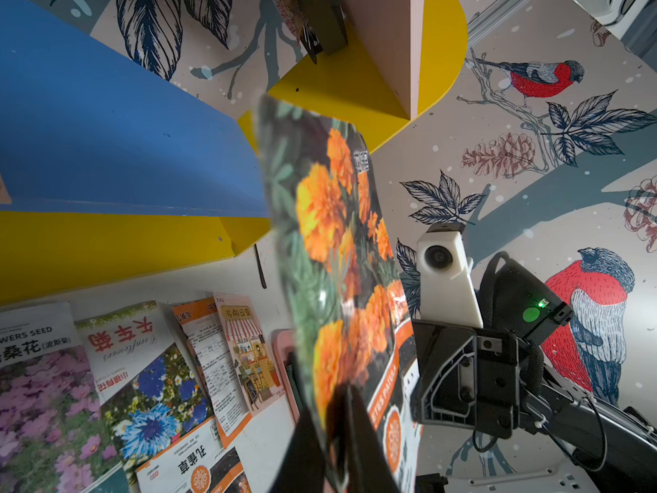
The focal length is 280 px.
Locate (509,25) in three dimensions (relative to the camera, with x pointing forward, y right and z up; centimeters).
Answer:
(72.2, 48.8, 55.7)

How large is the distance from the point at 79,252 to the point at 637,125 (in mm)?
1045

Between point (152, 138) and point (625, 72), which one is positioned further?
point (625, 72)

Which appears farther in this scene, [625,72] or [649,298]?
[625,72]

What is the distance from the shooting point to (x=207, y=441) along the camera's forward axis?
323 millimetres

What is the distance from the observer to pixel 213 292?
457 mm

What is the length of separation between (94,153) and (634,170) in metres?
0.951

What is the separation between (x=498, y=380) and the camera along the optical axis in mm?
213

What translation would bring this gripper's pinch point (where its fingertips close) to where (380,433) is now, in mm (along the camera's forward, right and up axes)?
(15, 18, -21)

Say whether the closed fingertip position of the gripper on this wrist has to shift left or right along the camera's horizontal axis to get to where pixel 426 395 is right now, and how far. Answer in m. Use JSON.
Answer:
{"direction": "right", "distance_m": 0.058}

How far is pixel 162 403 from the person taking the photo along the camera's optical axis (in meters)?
0.303

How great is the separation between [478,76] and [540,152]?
25.6 centimetres

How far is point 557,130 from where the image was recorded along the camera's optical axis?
26.11 inches

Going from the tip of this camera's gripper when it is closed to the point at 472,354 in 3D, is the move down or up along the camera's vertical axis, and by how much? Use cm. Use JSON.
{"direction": "down", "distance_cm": 2.6}

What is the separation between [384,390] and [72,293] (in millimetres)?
330

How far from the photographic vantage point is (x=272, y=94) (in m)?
0.510

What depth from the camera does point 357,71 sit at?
453 mm

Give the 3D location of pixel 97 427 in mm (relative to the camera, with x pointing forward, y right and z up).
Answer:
(245, -198, -145)

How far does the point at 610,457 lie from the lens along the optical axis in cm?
29.7

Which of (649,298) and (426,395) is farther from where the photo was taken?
(649,298)

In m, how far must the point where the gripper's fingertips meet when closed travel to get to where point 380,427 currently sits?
0.032

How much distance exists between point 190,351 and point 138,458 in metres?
0.112

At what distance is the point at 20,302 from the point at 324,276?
12.46 inches

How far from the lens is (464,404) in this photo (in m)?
0.202

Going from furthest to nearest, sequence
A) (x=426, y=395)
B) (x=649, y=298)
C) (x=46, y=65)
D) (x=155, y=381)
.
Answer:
(x=649, y=298)
(x=155, y=381)
(x=46, y=65)
(x=426, y=395)

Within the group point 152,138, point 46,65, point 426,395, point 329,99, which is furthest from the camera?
point 329,99

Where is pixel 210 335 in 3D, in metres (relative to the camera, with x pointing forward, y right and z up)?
(0.395, -0.166, -0.117)
